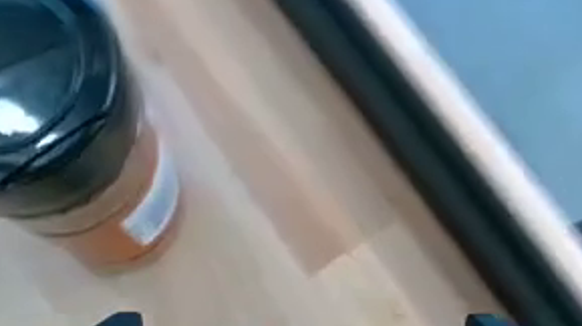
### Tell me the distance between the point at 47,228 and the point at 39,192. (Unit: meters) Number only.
0.022

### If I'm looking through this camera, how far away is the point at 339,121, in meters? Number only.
0.275

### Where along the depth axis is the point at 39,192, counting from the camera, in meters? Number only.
0.116

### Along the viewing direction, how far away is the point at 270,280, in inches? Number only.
8.3

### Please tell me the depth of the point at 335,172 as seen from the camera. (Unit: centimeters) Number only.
26.8

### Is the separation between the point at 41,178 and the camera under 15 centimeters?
Yes.

